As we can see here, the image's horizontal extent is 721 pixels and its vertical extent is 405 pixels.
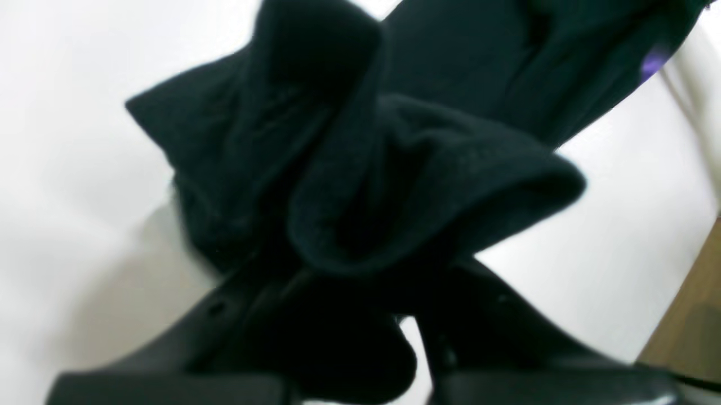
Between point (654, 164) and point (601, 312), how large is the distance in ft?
0.424

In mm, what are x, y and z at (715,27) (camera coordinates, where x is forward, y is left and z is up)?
(264, -312, 160)

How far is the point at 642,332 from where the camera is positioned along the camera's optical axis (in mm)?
239

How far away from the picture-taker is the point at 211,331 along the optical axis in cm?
5.6

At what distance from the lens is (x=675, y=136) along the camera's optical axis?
0.250 metres

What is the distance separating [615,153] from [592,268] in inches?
3.74

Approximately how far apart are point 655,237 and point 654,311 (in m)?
0.059

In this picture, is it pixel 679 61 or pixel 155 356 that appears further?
pixel 679 61

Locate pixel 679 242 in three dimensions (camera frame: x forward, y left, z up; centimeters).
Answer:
(24.6, -25.6, -3.0)

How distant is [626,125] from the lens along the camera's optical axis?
0.810 feet

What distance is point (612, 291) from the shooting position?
0.236 m

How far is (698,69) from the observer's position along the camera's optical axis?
10.14 inches

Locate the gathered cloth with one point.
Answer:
(360, 185)

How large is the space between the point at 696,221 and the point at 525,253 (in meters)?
0.155

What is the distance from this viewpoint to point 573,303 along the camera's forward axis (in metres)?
0.232

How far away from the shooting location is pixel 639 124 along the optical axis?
0.248 metres

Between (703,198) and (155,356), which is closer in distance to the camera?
(155,356)
